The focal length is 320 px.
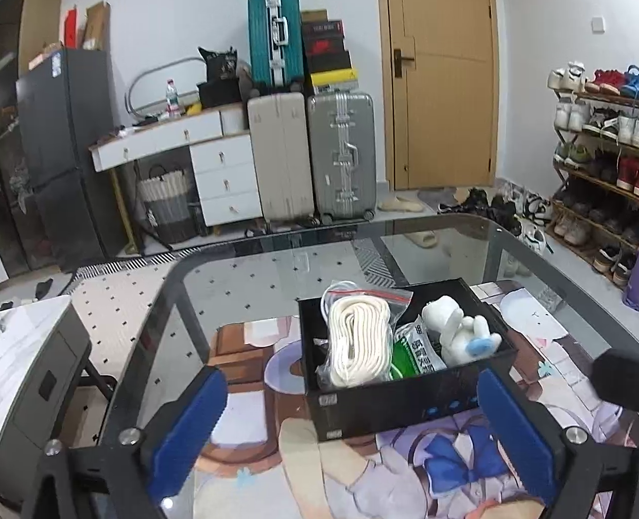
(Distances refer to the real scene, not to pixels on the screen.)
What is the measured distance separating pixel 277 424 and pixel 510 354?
21.5cm

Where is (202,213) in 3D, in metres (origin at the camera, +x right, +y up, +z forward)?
(-0.697, 0.276, 1.772)

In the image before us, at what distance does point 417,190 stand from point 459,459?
2242 millimetres

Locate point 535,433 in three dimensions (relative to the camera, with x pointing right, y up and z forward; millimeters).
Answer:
(58, -47, 61)

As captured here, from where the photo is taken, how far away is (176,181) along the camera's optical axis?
167.3 cm

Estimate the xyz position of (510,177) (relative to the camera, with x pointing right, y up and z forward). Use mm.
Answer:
(1487, 680, 2123)

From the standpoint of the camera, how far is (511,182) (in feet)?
6.930

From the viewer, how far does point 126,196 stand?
185.8cm

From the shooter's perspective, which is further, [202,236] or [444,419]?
[202,236]

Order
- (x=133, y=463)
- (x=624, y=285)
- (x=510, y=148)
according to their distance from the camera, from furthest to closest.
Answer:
(x=510, y=148)
(x=624, y=285)
(x=133, y=463)

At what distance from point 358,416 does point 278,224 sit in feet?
5.366

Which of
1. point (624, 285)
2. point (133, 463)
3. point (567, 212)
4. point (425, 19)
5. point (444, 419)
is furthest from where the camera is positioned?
point (425, 19)

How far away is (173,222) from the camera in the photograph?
1797mm

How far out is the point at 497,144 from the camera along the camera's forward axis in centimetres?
212.1

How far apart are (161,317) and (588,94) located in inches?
71.26

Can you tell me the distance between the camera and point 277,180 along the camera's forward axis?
1685 mm

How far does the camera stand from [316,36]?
57.54 inches

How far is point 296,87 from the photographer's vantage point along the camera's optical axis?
151.8cm

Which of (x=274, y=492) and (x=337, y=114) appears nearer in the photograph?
(x=274, y=492)

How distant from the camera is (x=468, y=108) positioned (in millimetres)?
1984

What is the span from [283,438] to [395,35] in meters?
2.295

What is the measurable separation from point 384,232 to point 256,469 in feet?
1.802

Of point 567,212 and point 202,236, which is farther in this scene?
point 202,236
